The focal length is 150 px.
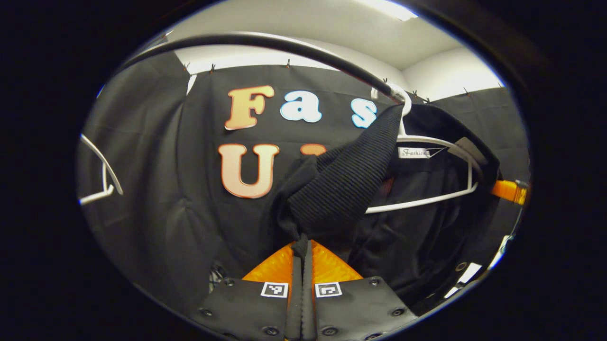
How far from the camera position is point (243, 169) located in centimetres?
71.9

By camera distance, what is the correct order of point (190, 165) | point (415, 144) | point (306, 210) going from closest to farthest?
point (306, 210) → point (415, 144) → point (190, 165)

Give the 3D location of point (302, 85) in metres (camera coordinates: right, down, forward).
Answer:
(-0.001, -0.627, 0.808)

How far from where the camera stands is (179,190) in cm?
61.0

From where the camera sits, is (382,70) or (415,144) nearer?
(415,144)

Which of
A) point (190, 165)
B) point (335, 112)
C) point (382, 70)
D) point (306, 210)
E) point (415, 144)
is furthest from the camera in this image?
point (382, 70)

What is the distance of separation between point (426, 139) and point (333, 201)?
16.0 centimetres

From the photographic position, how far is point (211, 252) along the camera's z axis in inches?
27.24

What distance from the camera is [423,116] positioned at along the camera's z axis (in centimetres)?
15.1

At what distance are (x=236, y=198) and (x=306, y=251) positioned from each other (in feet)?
2.32

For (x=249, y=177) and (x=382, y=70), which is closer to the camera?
(x=249, y=177)

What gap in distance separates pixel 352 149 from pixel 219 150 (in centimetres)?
75.0

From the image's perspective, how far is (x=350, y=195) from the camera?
11.2 cm

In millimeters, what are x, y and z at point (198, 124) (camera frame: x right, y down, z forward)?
(-604, -322, 688)

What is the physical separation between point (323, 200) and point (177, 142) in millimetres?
889

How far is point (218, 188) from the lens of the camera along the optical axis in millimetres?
719

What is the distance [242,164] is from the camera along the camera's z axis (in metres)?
0.72

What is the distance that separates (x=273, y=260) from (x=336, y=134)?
2.578ft

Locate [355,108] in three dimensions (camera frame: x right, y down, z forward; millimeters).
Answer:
(327, -453, 823)

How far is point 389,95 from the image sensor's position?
16.1 cm

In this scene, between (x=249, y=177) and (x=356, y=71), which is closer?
(x=356, y=71)

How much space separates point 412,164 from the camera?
0.531ft

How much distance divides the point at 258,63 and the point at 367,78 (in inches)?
45.88
